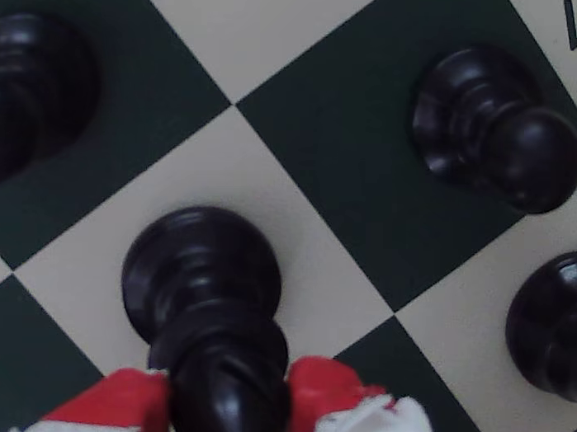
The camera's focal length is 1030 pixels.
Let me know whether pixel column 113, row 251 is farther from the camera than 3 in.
Yes

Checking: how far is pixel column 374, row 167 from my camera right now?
13 cm

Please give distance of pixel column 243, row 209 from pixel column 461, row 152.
3 cm

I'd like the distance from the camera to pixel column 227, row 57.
13 cm

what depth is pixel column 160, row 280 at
12 cm

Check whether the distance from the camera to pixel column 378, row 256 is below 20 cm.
Yes

